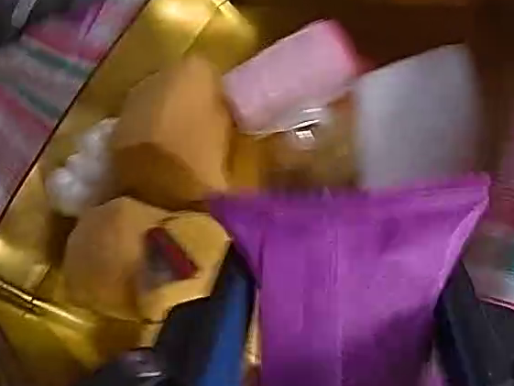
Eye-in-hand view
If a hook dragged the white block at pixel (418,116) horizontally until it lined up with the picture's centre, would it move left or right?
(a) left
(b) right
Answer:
(a)
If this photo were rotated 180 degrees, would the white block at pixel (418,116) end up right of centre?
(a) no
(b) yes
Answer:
(a)
